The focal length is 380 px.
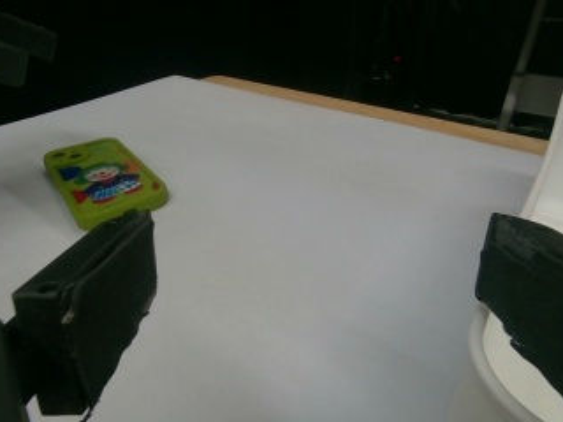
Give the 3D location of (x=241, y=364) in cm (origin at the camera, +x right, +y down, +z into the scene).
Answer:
(-2.0, 7.9, 19.5)

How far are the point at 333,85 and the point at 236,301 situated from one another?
1.500 m

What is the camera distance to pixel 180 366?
0.639ft

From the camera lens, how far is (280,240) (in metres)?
0.278

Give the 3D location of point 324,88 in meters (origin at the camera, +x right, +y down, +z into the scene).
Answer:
(0.182, -0.517, 1.616)

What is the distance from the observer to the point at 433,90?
2002mm

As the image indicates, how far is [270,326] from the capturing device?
21.5 centimetres

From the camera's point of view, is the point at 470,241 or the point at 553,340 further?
the point at 470,241

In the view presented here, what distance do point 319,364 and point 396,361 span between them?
0.129 feet

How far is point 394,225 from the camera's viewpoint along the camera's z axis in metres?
0.290

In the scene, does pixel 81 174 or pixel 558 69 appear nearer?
pixel 81 174

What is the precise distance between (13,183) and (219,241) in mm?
228

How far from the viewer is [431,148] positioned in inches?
15.80

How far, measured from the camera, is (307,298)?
0.232m

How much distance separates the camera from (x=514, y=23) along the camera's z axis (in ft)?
5.536

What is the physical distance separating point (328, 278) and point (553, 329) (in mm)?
177

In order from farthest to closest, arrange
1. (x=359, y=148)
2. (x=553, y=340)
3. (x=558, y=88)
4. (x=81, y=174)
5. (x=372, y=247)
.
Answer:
(x=558, y=88) → (x=359, y=148) → (x=81, y=174) → (x=372, y=247) → (x=553, y=340)

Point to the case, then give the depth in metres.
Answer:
(106, 185), 0.329 metres
